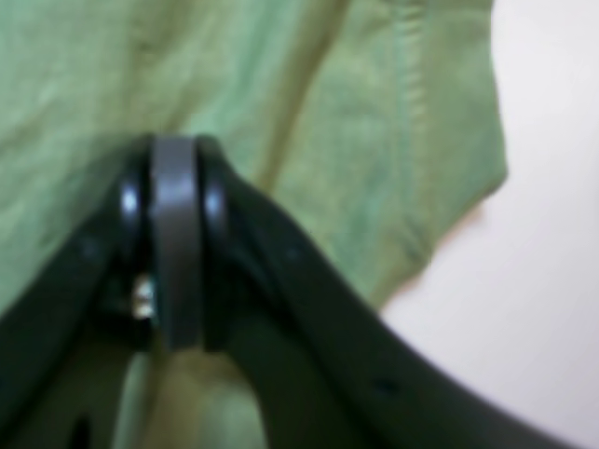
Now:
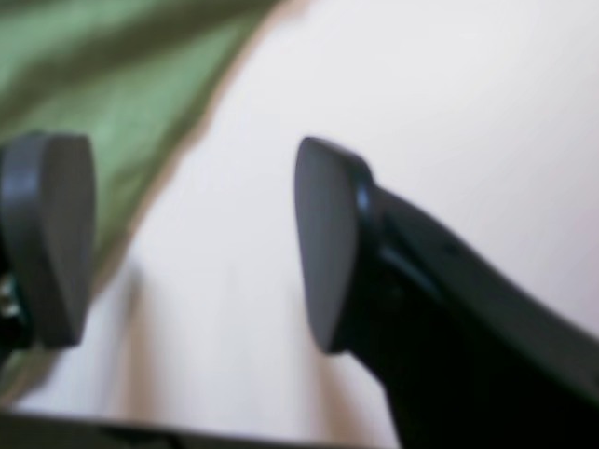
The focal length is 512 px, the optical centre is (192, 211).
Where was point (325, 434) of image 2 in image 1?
out of view
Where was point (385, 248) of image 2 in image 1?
on the gripper
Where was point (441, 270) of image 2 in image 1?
on the gripper
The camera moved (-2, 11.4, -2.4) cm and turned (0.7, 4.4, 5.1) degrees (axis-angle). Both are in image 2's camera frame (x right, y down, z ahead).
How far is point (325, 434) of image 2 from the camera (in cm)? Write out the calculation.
Same point in image 1: out of view, so can't triangulate
Estimated depth ≈ 18.3 cm
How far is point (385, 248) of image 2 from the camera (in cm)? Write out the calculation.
Same point in image 1: it moves with the camera, so can't triangulate
Estimated depth ≈ 8.0 cm
